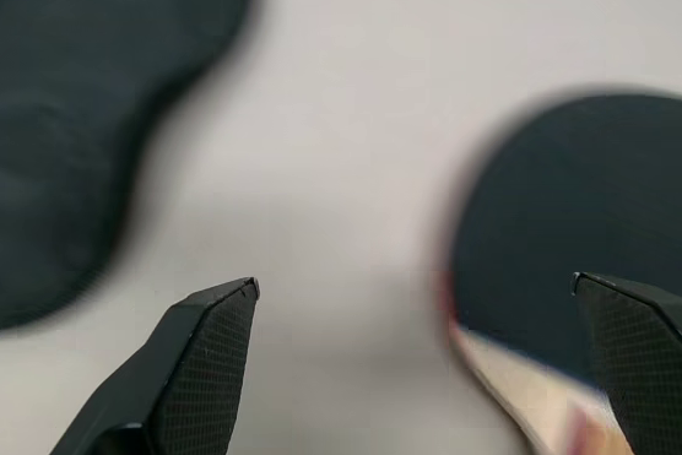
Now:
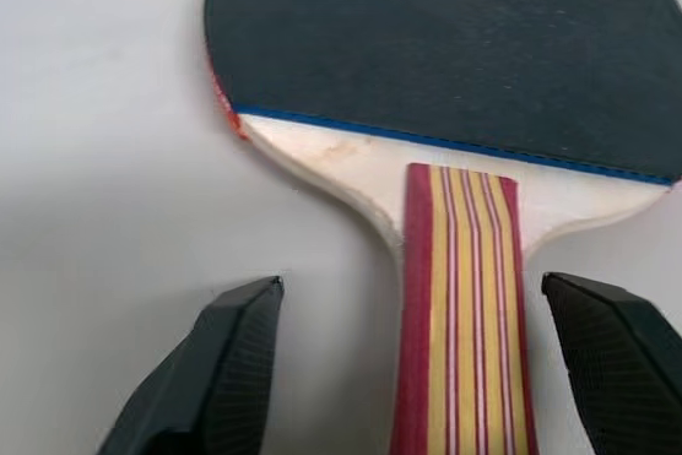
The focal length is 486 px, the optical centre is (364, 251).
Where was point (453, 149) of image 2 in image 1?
hidden
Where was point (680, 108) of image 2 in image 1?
out of view
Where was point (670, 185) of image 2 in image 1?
out of view
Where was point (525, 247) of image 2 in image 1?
hidden
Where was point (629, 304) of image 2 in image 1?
on the gripper
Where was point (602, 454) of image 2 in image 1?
on the gripper
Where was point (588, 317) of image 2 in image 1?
on the gripper
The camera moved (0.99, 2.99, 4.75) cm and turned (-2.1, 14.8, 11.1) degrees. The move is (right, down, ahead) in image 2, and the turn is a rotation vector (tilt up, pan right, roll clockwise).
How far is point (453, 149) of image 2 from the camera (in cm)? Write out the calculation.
Same point in image 1: hidden, so can't triangulate
Estimated depth ≈ 11.6 cm
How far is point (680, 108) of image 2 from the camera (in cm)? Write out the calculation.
Same point in image 1: out of view, so can't triangulate
Estimated depth ≈ 13.9 cm
